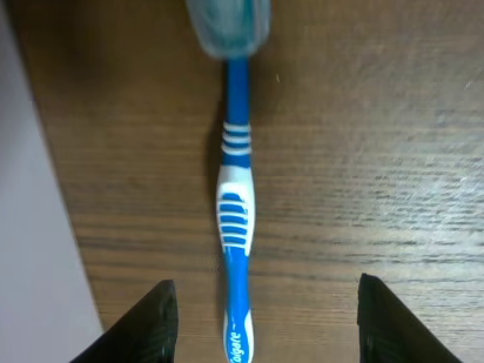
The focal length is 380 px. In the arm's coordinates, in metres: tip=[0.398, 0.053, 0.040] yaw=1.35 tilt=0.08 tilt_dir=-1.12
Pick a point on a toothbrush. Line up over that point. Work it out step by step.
Toothbrush: pixel (235, 190)
Where the gripper would land: (262, 194)
Offset right in the picture ≈ -0.009 m
Offset up in the picture ≈ 0.004 m
Picture right, in the arm's axes = (cos(yaw), sin(yaw)) = (cos(1.35), sin(1.35)) = (0.219, 0.976)
Picture up, in the arm's axes = (-sin(yaw), cos(yaw)) = (-0.976, 0.219)
Move = offset right × picture right + offset up × picture up = -0.009 × (0.219, 0.976) + 0.004 × (-0.976, 0.219) = (-0.006, -0.008) m
New position = tip + move = (0.398, 0.053) + (-0.006, -0.008) = (0.392, 0.045) m
Length of the move = √((-0.006)² + (-0.008)²) = 0.010 m
Lined up to begin with (within 0.02 m)? 0.010 < 0.02, so yes
